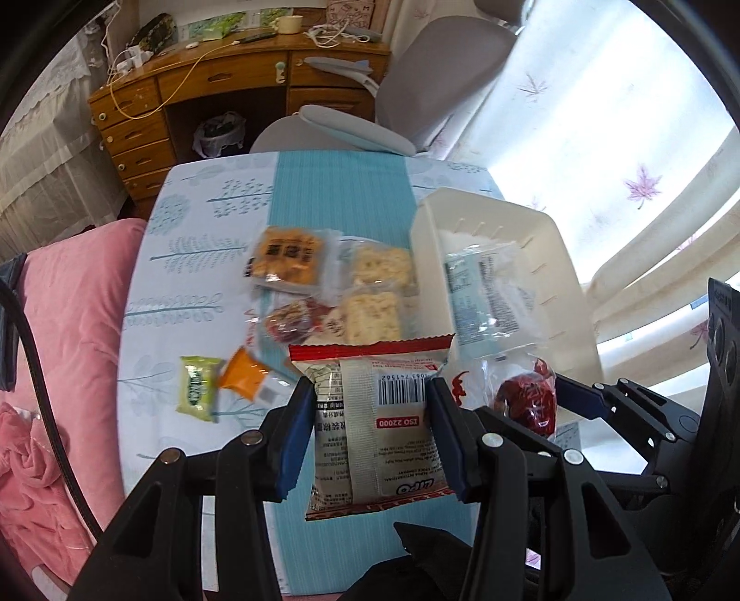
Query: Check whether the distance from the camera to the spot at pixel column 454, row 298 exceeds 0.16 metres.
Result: Yes.
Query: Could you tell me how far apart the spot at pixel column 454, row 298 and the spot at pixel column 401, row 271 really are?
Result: The direct distance between the spot at pixel column 454, row 298 and the spot at pixel column 401, row 271 works out to 0.075 metres.
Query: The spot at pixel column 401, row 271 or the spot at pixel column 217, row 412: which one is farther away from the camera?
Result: Of the pair the spot at pixel column 401, row 271 and the spot at pixel column 217, row 412, the one farther out is the spot at pixel column 401, row 271.
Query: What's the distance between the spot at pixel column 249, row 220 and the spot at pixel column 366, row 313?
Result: Going straight from the spot at pixel column 249, row 220 to the spot at pixel column 366, row 313 covers 0.232 metres.
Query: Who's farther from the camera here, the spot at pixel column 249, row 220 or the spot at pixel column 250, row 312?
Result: For the spot at pixel column 249, row 220 versus the spot at pixel column 250, row 312, the deeper object is the spot at pixel column 249, row 220.
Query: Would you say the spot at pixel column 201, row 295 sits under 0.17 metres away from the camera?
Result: No.
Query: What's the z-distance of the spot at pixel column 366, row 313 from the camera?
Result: The spot at pixel column 366, row 313 appears at a camera distance of 0.293 metres.
